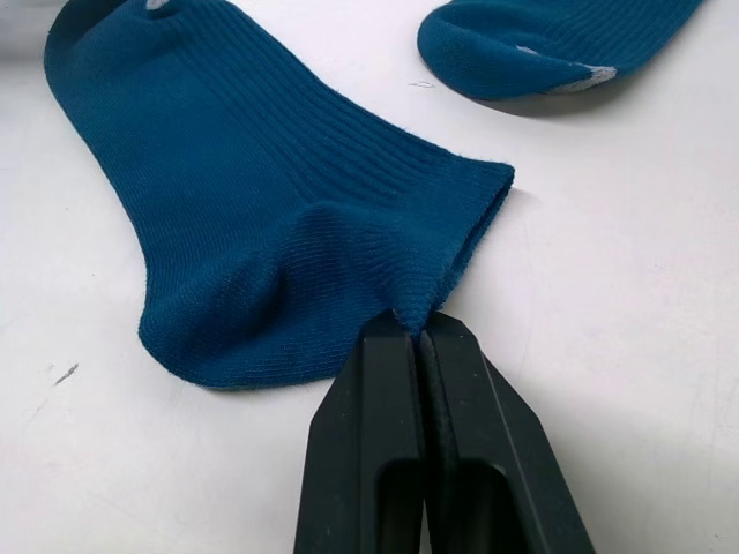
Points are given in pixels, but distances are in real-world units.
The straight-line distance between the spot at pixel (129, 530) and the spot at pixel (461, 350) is 77mm.
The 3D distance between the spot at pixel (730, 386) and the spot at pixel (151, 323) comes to 129mm.
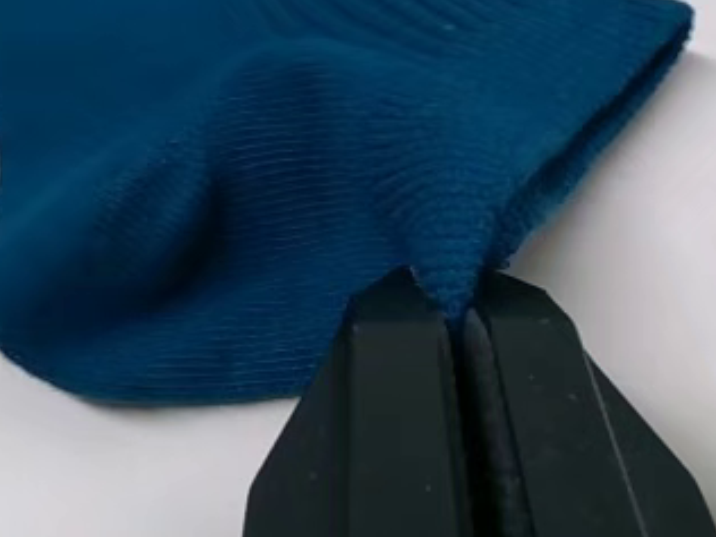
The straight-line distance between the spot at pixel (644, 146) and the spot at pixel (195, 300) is 61mm.
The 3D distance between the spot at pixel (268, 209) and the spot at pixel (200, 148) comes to 11mm.
